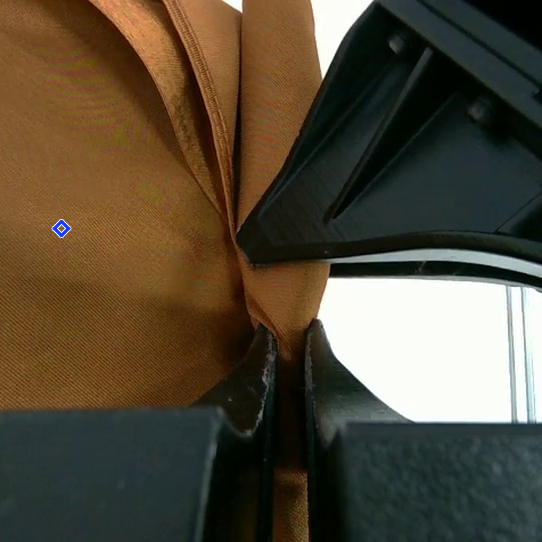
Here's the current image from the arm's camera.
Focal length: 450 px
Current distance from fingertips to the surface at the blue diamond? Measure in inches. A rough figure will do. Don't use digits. three inches
